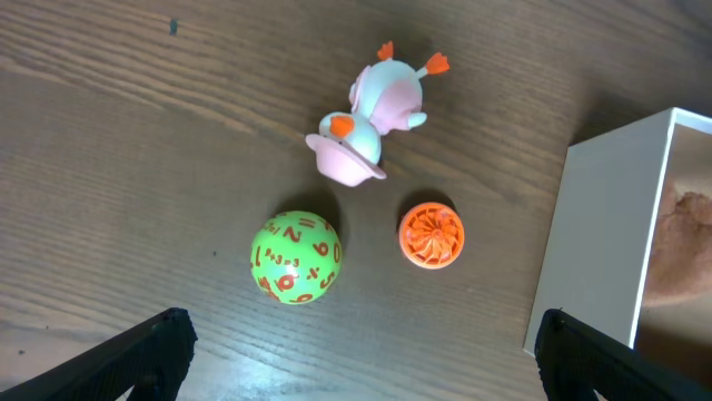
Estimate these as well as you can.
<question>Which of the green numbered ball and the pink duck toy is the closer one to the gripper's fingertips?
Options: the pink duck toy | the green numbered ball</question>
<answer>the green numbered ball</answer>
<question>In the wrist camera image, does the pink duck toy need to be moved right or left to be at the box at (616, 166)?
Options: right | left</question>
<answer>right</answer>
<question>What vertical direction in the picture is the brown plush from the box at (616, 166), up or down?
Options: up | down</question>
<answer>down</answer>
